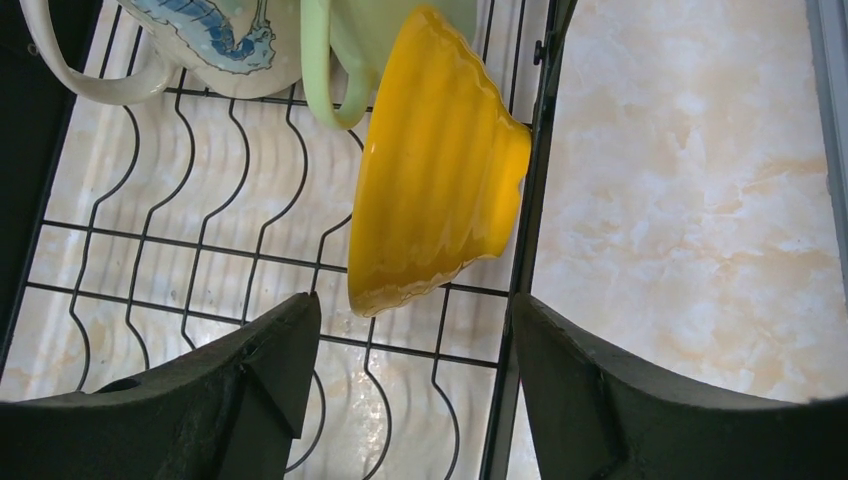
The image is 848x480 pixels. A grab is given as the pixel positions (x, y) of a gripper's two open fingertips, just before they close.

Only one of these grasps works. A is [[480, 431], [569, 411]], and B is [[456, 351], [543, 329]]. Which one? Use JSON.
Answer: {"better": "B", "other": "slips"}

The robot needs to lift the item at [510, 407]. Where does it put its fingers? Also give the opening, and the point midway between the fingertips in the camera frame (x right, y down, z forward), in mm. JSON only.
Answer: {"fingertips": [[471, 350], [541, 356]], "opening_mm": 37, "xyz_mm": [44, 60, 233]}

